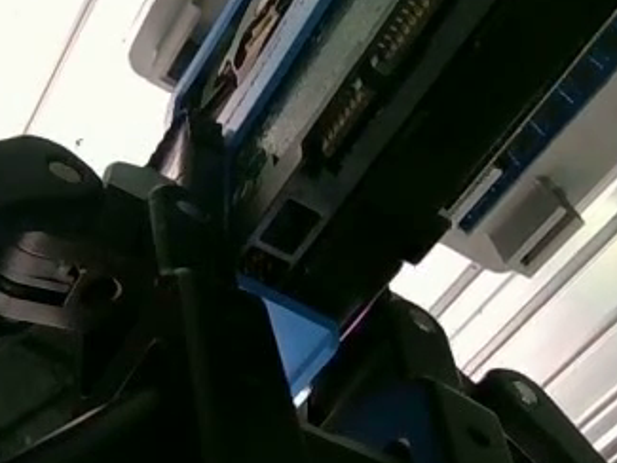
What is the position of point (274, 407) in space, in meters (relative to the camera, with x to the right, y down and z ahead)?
(-0.004, 0.019, 0.081)

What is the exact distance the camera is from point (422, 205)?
11.8cm

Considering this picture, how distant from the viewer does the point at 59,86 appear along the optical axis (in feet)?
1.041

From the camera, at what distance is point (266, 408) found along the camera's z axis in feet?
0.264

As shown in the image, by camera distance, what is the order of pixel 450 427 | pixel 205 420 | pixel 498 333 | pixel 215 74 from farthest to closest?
pixel 498 333 > pixel 215 74 > pixel 450 427 > pixel 205 420

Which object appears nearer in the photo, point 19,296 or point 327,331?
point 19,296

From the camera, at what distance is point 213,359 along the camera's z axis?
3.26 inches

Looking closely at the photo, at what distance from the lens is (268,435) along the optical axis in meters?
0.077

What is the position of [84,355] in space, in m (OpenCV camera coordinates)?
(-0.032, 0.018, 0.104)

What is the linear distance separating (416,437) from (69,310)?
50 millimetres

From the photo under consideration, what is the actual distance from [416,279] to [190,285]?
29.9cm

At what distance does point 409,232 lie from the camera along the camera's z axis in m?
0.120

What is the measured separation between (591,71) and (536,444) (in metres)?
0.228

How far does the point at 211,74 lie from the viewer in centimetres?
19.7

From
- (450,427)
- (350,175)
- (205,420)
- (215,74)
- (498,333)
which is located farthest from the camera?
(498,333)

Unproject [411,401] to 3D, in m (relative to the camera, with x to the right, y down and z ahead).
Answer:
(0.014, 0.023, 0.106)

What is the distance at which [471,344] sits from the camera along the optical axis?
1.340 ft

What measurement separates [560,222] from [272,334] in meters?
0.271

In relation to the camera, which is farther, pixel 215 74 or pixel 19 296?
pixel 215 74

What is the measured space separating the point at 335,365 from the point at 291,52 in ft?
0.188

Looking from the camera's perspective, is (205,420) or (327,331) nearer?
(205,420)

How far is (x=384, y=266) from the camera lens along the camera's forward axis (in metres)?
0.123
